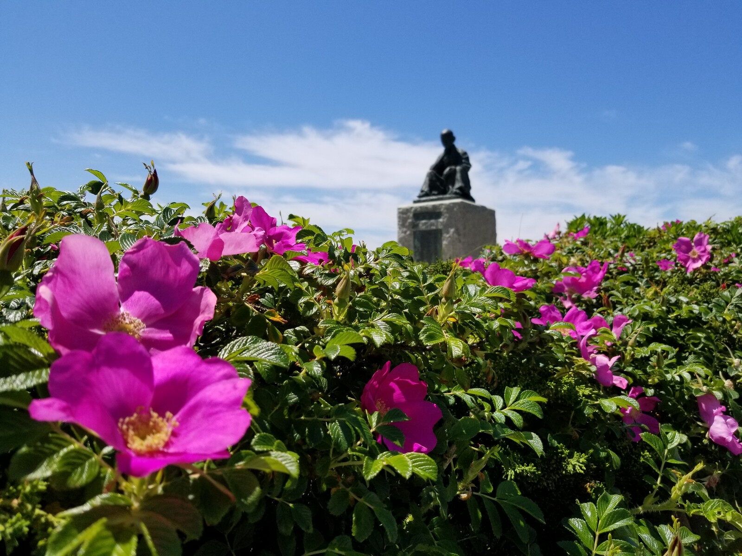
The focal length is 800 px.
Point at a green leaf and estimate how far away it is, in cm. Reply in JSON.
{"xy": [254, 351], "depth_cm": 38.1}
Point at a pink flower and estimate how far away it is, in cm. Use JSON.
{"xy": [148, 402], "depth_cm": 32.3}
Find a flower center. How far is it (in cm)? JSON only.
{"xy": [146, 431], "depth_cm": 31.9}
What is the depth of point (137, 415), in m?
0.320
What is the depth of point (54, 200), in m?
0.563
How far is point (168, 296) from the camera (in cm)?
37.2
